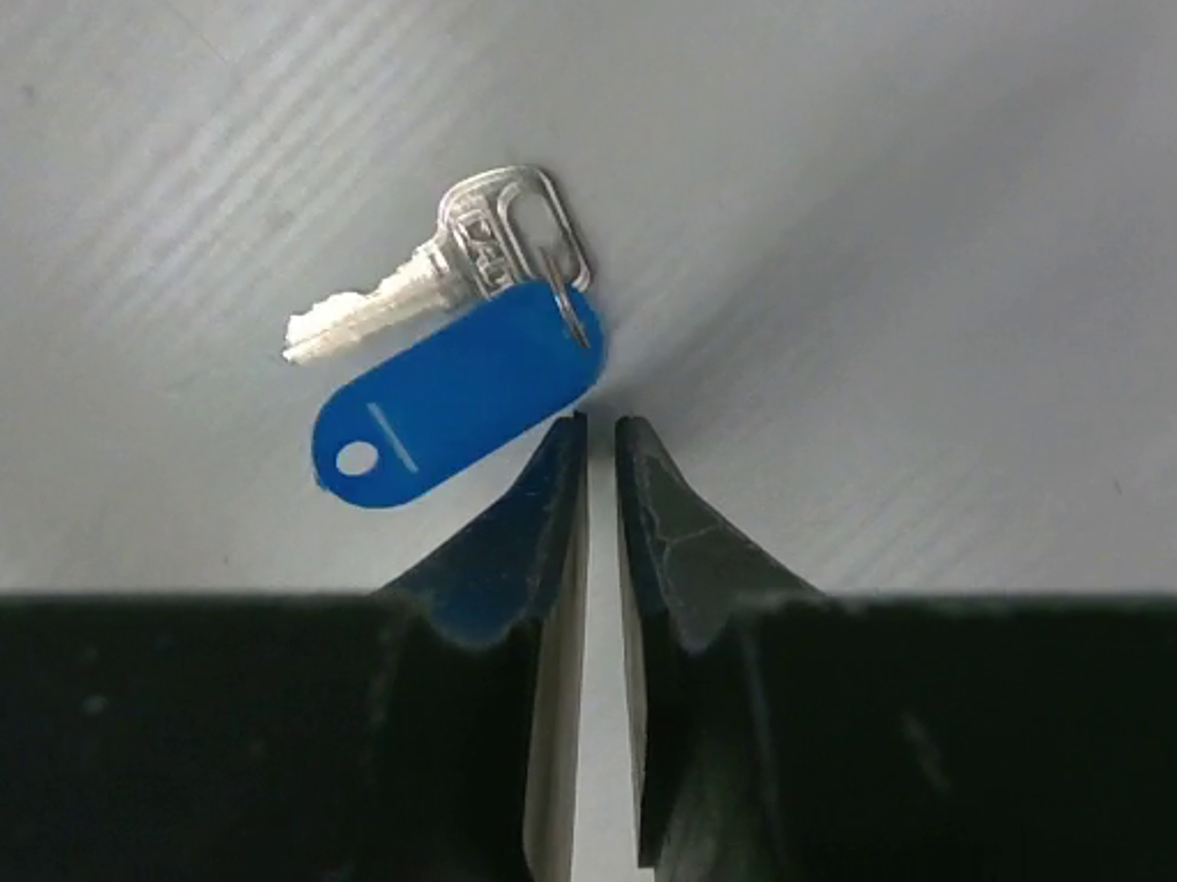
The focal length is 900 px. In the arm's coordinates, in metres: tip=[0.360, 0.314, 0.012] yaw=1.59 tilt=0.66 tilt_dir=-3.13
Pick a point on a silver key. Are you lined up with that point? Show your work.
Silver key: pixel (484, 249)
Where the gripper would land if lowered straight down: (603, 426)
Gap right in the image ≈ -0.018 m
Gap up in the image ≈ 0.030 m
Image right, in the arm's axes = (cos(yaw), sin(yaw)) = (cos(1.59), sin(1.59)) = (-0.019, 1.000)
Image up, in the arm's axes = (-sin(yaw), cos(yaw)) = (-1.000, -0.019)
Move = gap right × image right + gap up × image up = -0.018 × (-0.019, 1.000) + 0.030 × (-1.000, -0.019) = (-0.030, -0.019) m
Target = tip + move = (0.360, 0.314) + (-0.030, -0.019) = (0.330, 0.295) m
Distance to move = √((-0.030)² + (-0.019)²) = 0.036 m
Lined up (within 0.02 m)? 0.036 ≥ 0.02, so no
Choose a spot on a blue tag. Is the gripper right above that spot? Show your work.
Blue tag: pixel (443, 404)
Where the gripper would land if lowered straight down: (603, 426)
Gap right in the image ≈ -0.024 m
Gap up in the image ≈ 0.007 m
Image right, in the arm's axes = (cos(yaw), sin(yaw)) = (cos(1.59), sin(1.59)) = (-0.019, 1.000)
Image up, in the arm's axes = (-sin(yaw), cos(yaw)) = (-1.000, -0.019)
Move = gap right × image right + gap up × image up = -0.024 × (-0.019, 1.000) + 0.007 × (-1.000, -0.019) = (-0.007, -0.024) m
Target = tip + move = (0.360, 0.314) + (-0.007, -0.024) = (0.353, 0.290) m
Distance to move = √((-0.007)² + (-0.024)²) = 0.025 m
Lined up (within 0.02 m)? 0.025 ≥ 0.02, so no
